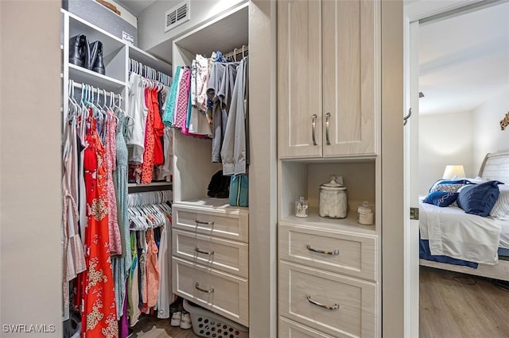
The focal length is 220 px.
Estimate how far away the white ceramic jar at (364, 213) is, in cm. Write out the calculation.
Endpoints: (365, 200), (365, 225)
Physical span ≈ 11.8 cm
Span in the image = 225 − 200 = 25 px
Distance = focal length × physical span ÷ span in the image = 220 × 11.8 ÷ 25 = 103.8 cm
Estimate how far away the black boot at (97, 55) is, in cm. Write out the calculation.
Endpoints: (96, 41), (98, 73)
Physical span ≈ 21.9 cm
Span in the image = √((98 − 96)² + (73 − 41)²) = 32 px
Distance = focal length × physical span ÷ span in the image = 220 × 21.9 ÷ 32 = 150.6 cm
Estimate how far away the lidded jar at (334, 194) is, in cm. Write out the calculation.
Endpoints: (333, 175), (333, 218)
Physical span ≈ 23.5 cm
Span in the image = 218 − 175 = 43 px
Distance = focal length × physical span ÷ span in the image = 220 × 23.5 ÷ 43 = 120.2 cm
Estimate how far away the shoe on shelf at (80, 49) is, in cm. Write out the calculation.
Endpoints: (79, 34), (78, 66)
Physical span ≈ 20.1 cm
Span in the image = √((79 − 78)² + (66 − 34)²) = 32 px
Distance = focal length × physical span ÷ span in the image = 220 × 20.1 ÷ 32 = 138.2 cm
